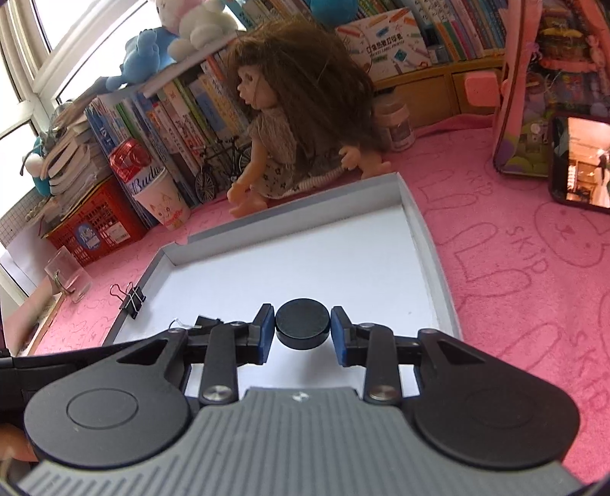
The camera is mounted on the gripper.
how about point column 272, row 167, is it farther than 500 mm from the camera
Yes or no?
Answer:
no
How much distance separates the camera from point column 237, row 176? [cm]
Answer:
47.4 cm
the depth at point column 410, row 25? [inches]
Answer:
11.5 in
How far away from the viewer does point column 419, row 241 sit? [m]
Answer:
0.198 m
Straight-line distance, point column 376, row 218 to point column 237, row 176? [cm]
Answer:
29.3 cm
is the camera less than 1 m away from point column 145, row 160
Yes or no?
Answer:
yes
